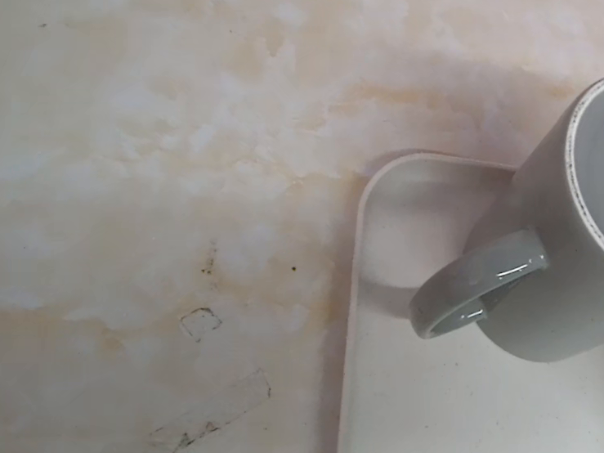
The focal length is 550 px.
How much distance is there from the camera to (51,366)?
25.2cm

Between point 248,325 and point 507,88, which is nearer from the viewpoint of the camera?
point 248,325

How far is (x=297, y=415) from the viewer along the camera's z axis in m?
0.241

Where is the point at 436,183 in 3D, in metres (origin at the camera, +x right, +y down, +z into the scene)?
(0.068, -0.021, 0.273)

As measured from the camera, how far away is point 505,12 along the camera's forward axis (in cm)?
31.5

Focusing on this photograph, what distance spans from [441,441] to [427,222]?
0.096m

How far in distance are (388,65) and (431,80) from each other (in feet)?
0.079

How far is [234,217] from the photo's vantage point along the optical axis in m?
0.272

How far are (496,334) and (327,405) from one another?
79mm

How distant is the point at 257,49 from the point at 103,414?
16.9cm

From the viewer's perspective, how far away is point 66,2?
30.9 cm

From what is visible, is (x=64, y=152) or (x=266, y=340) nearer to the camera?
(x=266, y=340)

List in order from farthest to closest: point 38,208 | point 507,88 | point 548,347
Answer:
point 507,88 > point 38,208 > point 548,347

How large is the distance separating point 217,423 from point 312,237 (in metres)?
0.082

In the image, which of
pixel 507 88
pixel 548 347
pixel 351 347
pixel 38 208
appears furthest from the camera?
pixel 507 88

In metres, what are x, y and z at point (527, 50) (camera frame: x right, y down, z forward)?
(0.133, -0.100, 0.306)

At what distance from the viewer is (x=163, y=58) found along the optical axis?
0.983 ft

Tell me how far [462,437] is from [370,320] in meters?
0.063

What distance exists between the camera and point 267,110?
29.0 centimetres

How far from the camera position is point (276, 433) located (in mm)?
240

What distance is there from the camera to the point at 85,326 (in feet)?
0.844

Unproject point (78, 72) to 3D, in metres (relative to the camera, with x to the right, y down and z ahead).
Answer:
(-0.093, -0.065, 0.296)

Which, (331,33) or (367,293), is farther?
(331,33)
